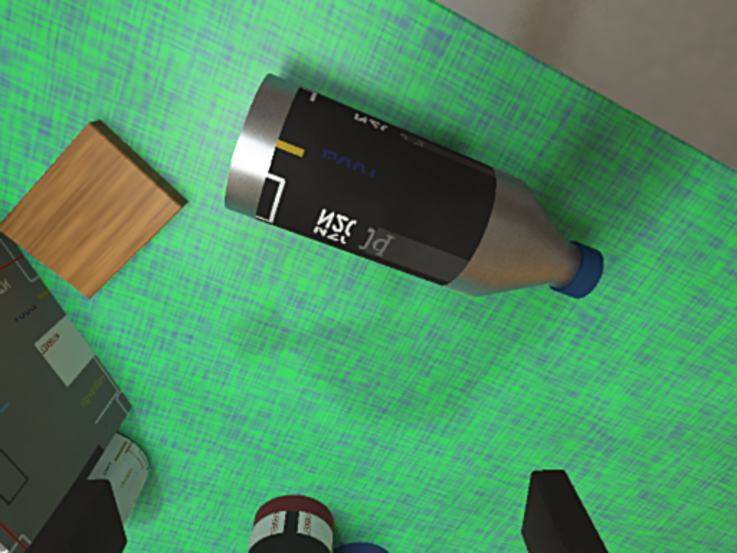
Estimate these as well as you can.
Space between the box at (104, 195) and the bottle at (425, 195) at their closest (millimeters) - 35 millimetres
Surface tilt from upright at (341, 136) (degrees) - 46 deg
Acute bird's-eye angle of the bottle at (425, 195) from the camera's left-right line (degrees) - 22 deg
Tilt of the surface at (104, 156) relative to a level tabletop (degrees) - 0 deg
